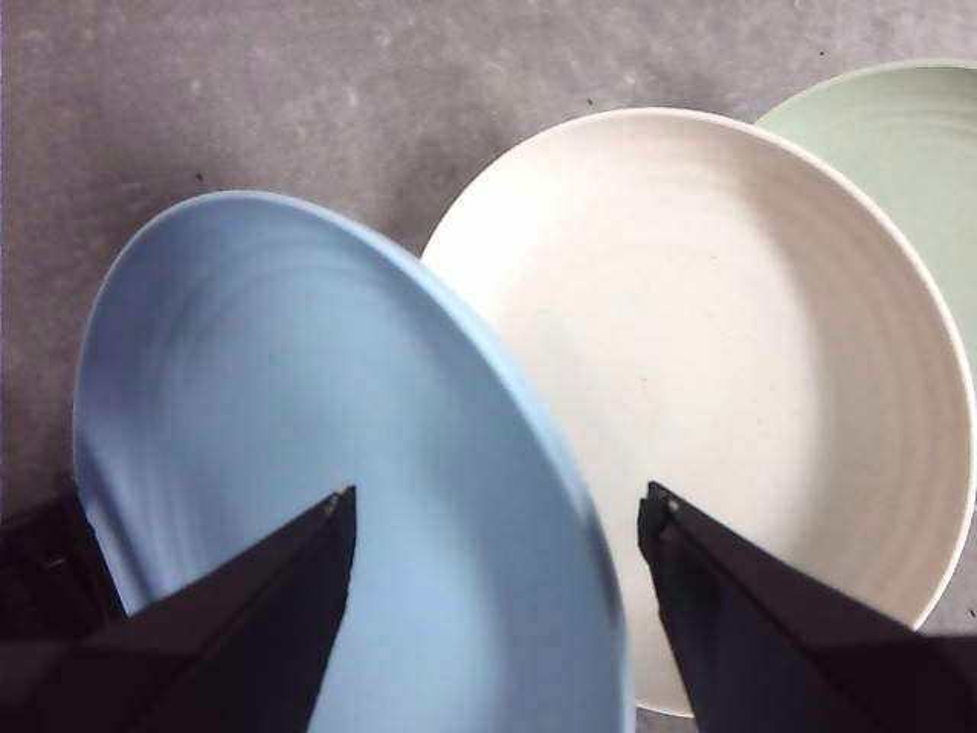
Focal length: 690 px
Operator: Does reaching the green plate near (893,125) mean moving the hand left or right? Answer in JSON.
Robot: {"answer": "right"}
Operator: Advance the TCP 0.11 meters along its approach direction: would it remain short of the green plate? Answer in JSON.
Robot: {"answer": true}
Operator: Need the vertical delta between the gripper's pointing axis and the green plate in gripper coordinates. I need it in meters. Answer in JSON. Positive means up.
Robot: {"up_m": 0.064}
